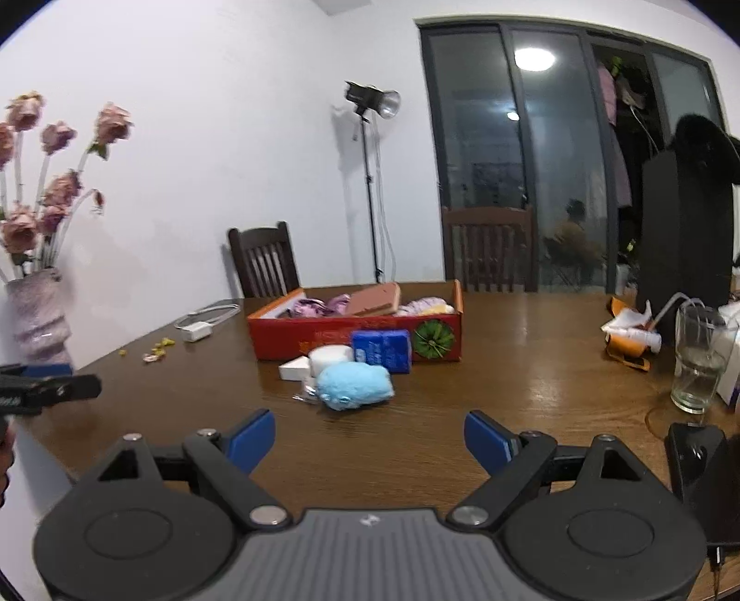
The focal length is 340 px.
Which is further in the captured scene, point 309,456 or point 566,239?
point 566,239

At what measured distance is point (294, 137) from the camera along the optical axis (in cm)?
149.8

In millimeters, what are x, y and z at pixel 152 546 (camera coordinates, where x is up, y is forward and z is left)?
(-35, 40, 36)

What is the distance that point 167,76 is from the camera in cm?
70.2

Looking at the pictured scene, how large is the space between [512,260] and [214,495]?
1511 millimetres

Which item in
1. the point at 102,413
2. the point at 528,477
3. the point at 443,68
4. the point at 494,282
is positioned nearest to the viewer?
the point at 528,477

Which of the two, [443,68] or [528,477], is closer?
[528,477]

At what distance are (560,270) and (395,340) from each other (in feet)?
6.863

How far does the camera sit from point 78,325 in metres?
0.589

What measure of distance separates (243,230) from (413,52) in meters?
1.703

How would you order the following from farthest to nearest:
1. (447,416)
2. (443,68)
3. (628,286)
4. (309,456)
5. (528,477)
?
(628,286) → (443,68) → (447,416) → (309,456) → (528,477)

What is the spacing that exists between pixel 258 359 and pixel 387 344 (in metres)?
0.235

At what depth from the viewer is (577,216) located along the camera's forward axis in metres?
1.880

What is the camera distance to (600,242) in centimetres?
187.9

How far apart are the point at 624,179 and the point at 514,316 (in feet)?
8.619

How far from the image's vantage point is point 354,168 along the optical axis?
204.6 centimetres

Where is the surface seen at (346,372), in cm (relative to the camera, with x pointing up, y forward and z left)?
(-4.4, 39.4, 3.0)

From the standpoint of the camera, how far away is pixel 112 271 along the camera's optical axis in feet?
2.227

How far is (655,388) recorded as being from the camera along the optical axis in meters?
0.321

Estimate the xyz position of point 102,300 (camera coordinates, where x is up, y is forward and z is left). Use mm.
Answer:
(83, 656, 669)

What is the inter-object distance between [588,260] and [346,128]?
1.839 metres

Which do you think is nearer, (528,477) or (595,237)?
(528,477)

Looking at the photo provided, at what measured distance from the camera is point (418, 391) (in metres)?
0.410
